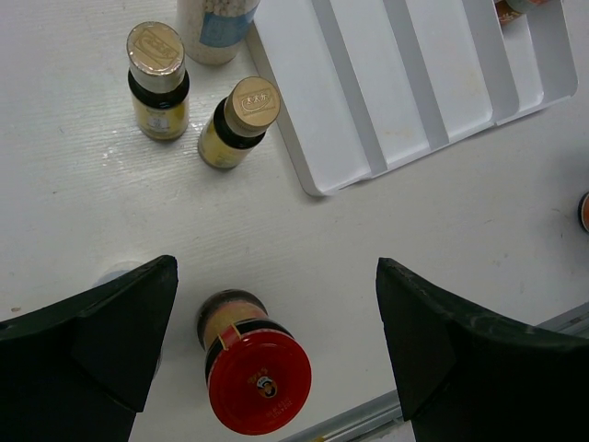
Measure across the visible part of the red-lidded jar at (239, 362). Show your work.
Real size ~ 6.2 cm
Edges: (205, 369), (303, 351)
Size in pixels = sqrt((303 - 205)**2 + (369 - 351)**2) = 100 px
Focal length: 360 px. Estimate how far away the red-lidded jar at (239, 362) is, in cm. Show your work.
Depth = focal length * real size / size in pixels = 360 * 6.2 / 100 = 22.3 cm
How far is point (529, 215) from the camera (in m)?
0.46
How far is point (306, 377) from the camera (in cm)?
23.2
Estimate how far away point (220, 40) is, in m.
0.28
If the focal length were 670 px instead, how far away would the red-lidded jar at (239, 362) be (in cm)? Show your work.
Depth = focal length * real size / size in pixels = 670 * 6.2 / 100 = 41.5 cm
